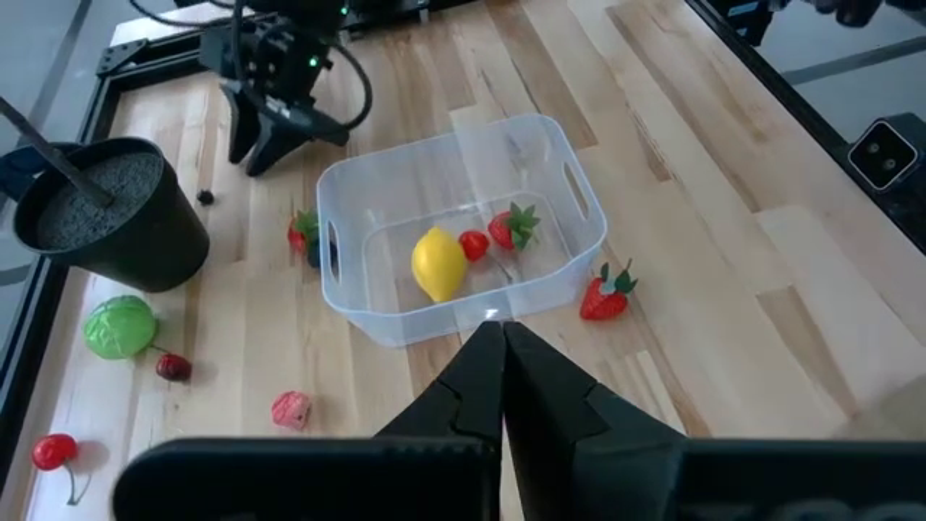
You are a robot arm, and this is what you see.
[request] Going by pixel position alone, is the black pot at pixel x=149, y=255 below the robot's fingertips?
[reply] no
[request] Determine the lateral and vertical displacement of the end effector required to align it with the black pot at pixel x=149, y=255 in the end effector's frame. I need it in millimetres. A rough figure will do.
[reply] 274 millimetres to the left, 68 millimetres down
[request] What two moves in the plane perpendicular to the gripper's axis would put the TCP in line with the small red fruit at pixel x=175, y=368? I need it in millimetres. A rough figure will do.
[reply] 238 millimetres to the left, 144 millimetres down
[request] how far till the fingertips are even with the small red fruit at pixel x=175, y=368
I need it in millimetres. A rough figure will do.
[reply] 217 millimetres
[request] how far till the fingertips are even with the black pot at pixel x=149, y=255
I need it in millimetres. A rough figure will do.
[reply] 267 millimetres
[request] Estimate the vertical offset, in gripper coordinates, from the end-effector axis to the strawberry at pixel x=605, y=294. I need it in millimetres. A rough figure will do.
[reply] 84 millimetres down
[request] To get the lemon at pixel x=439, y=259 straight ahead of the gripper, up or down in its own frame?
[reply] down
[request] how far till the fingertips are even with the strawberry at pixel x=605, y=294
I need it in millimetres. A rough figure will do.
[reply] 223 millimetres
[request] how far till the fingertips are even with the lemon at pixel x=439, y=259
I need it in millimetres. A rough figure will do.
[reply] 233 millimetres
